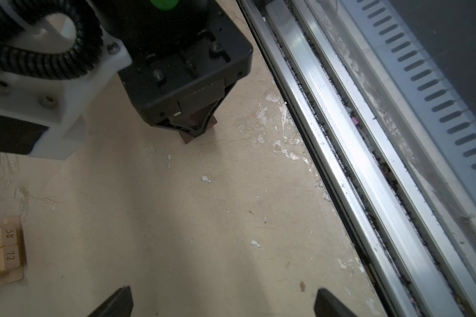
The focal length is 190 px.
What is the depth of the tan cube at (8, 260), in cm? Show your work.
Real size ≈ 2.6 cm
Opposite edges: (6, 246), (10, 269)
Apparent size = √((10 - 6)² + (269 - 246)²) = 23 px
Depth = focal length × real size / apparent size = 190 × 2.6 / 23 = 21.5 cm
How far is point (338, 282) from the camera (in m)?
0.174
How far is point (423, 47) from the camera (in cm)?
19.0
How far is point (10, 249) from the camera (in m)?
0.227
